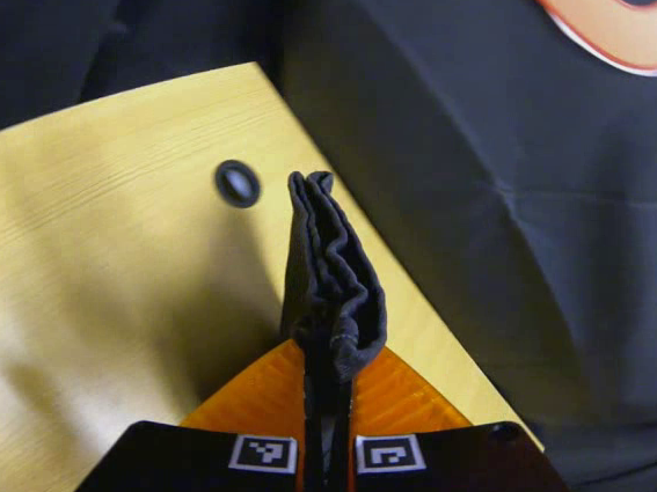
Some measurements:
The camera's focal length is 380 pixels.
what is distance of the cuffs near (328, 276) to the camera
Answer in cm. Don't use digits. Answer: Fifteen centimetres
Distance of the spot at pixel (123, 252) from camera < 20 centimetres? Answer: No
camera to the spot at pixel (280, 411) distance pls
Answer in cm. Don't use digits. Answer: Ten centimetres
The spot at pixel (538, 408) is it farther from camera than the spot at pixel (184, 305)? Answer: Yes
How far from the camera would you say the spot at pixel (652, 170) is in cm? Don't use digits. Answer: Twenty-six centimetres
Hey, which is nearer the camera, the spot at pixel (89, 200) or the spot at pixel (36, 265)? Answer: The spot at pixel (36, 265)
